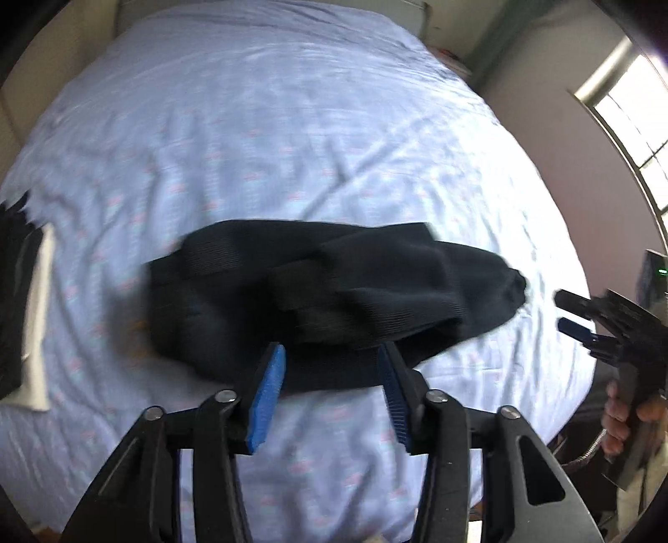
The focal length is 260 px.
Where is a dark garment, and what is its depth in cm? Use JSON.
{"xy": [328, 291], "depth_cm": 21.6}
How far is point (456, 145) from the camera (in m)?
0.471
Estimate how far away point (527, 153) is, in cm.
118.3
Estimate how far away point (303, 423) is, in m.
0.233
